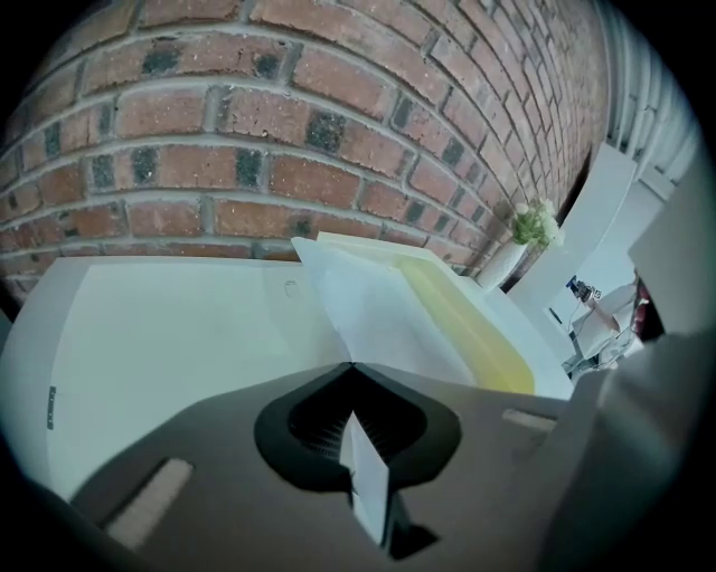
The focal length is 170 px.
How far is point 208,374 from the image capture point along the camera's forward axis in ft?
0.323

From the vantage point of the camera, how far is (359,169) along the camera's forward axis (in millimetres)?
184

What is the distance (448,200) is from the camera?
0.885ft

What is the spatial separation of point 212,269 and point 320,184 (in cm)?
16.5

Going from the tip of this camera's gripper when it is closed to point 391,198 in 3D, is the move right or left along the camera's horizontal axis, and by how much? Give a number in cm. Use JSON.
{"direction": "right", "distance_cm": 4.2}

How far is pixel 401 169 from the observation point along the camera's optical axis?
201 mm

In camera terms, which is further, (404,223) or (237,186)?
(404,223)

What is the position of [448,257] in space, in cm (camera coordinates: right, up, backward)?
(23.7, 6.8, -40.5)

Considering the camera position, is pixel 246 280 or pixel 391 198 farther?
pixel 391 198

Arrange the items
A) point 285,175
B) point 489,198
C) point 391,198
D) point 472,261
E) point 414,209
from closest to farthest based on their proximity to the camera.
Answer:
point 285,175
point 391,198
point 414,209
point 489,198
point 472,261

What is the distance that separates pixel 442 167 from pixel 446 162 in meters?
0.011

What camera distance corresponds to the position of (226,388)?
99 millimetres

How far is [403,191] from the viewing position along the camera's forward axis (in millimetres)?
228

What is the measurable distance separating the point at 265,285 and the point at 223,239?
8.5 centimetres

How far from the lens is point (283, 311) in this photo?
6.74 inches

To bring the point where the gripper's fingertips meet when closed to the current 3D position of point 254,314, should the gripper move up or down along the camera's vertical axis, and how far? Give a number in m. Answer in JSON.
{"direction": "up", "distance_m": 0.022}

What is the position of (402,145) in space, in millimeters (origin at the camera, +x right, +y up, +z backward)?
(58, 177, -177)

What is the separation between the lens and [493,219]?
0.368m

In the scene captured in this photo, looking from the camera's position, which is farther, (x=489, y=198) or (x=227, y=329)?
(x=489, y=198)

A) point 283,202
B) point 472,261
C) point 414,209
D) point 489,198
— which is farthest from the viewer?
point 472,261

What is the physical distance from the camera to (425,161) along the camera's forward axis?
0.202m

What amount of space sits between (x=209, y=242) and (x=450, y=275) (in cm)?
36.0

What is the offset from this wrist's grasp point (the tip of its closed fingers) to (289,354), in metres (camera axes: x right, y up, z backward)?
(-0.069, -0.012, -0.032)

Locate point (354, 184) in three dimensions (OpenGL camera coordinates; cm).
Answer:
(-0.3, 12.6, -19.7)

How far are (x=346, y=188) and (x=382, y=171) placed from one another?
53 millimetres

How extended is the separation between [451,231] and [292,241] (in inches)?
12.81

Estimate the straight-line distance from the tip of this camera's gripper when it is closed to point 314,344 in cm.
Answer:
7.1
